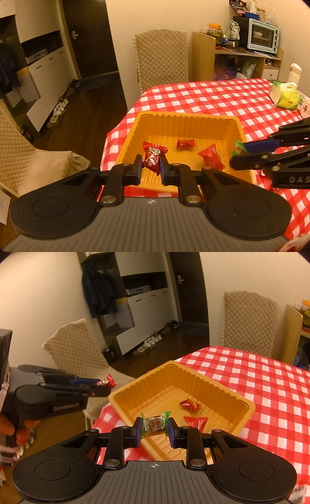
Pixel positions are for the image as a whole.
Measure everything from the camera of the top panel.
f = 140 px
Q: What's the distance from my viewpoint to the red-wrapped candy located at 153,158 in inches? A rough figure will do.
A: 6
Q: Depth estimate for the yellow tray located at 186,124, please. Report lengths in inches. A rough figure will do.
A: 14
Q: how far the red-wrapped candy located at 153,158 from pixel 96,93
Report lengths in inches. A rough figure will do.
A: 92
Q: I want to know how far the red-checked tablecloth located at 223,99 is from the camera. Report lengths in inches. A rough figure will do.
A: 20
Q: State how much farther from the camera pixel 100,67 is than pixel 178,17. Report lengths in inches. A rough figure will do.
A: 68
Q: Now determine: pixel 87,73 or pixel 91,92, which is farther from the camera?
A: pixel 87,73
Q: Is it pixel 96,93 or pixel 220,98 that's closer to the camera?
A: pixel 220,98
